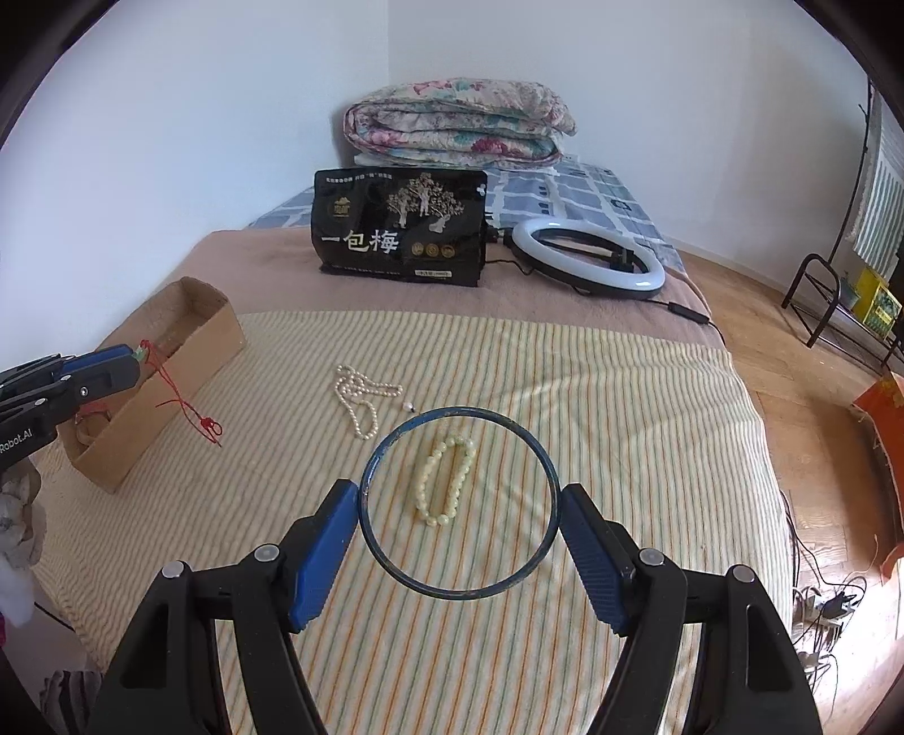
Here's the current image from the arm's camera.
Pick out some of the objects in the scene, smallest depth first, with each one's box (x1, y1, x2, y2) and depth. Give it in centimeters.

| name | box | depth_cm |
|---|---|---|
| pearl necklace | [415, 435, 476, 527] | 26.3 |
| pearl necklace | [333, 364, 415, 440] | 31.4 |
| black snack bag | [311, 167, 487, 287] | 39.7 |
| white ring light | [511, 218, 665, 298] | 41.6 |
| folded floral quilt | [344, 78, 576, 168] | 85.4 |

